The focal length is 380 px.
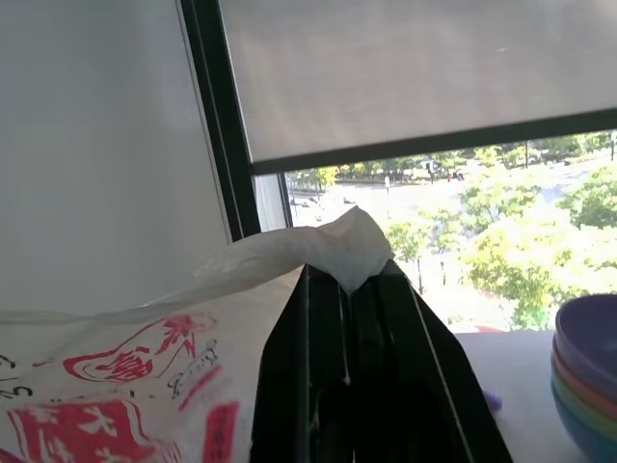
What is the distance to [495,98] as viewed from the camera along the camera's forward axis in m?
0.635

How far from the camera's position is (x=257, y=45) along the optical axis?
0.696m

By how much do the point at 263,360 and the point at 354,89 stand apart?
0.688 meters

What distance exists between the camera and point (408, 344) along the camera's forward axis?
0.065 meters

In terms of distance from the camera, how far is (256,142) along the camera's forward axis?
76.2cm

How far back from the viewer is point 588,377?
0.875 feet

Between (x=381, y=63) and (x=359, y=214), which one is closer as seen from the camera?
(x=359, y=214)

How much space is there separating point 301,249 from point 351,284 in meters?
0.017

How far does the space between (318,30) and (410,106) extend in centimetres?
21.0

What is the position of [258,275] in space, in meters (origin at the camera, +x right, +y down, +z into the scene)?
(-0.013, 0.013, 0.111)

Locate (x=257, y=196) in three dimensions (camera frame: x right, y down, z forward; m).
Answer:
(-0.095, -0.073, 0.791)

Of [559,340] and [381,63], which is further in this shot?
[381,63]

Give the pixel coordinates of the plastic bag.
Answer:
[146,376]

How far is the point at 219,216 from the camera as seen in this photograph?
0.867 meters

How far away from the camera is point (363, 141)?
0.716 metres

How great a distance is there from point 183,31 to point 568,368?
768 millimetres

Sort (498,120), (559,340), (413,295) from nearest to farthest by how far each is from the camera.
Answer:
1. (413,295)
2. (559,340)
3. (498,120)

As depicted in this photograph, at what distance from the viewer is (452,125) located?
664 mm
